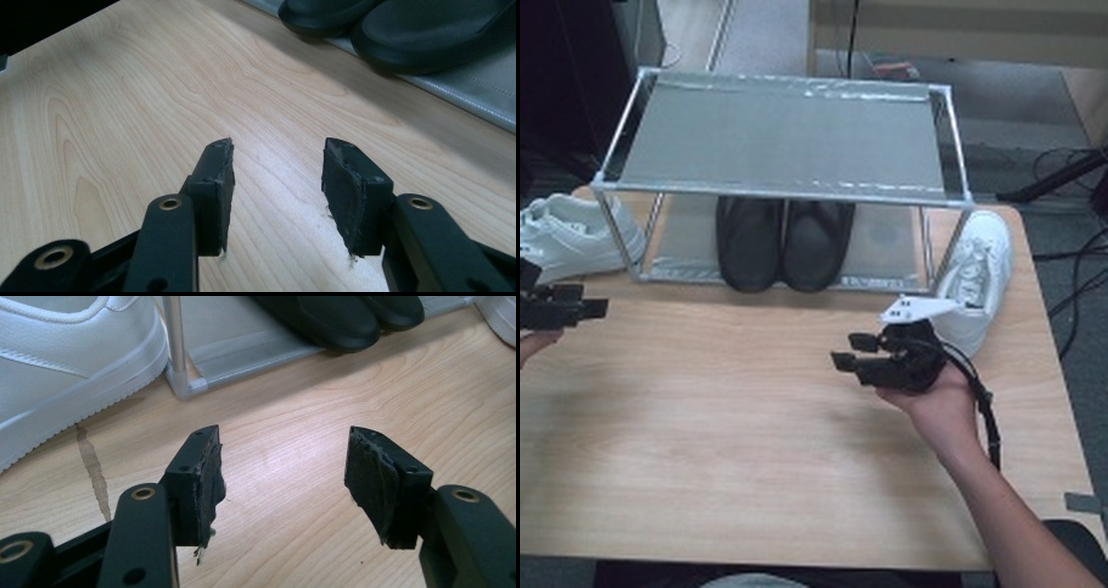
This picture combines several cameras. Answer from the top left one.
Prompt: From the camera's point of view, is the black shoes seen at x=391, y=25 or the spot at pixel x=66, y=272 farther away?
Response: the black shoes seen at x=391, y=25

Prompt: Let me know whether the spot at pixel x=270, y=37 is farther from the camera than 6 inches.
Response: yes

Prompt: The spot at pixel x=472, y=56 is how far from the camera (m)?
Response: 0.196 meters

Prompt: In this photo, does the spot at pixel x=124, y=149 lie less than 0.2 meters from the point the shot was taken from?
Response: no

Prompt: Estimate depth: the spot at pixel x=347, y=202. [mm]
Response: 81 millimeters

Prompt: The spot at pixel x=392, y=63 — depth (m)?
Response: 0.199 meters

